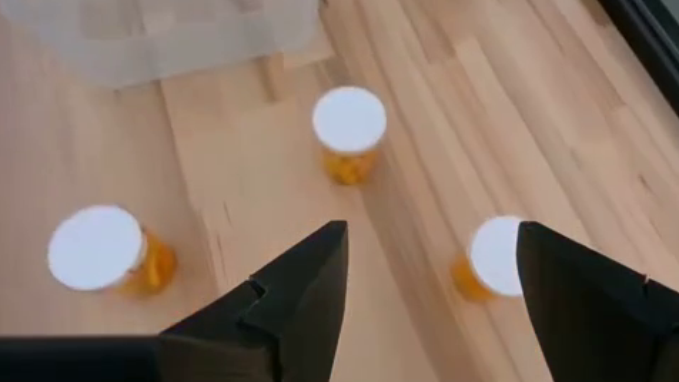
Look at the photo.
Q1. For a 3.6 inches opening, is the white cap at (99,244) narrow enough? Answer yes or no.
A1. yes

